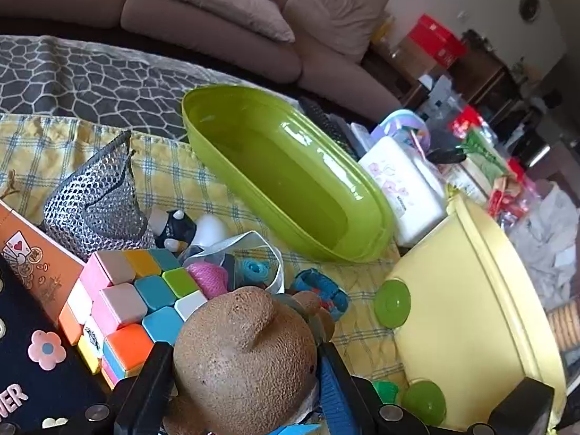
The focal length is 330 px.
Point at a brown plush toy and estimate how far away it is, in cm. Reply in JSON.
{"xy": [246, 354], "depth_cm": 9.7}
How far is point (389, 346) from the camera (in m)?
0.33
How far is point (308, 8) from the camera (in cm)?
114.3
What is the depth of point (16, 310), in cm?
14.0
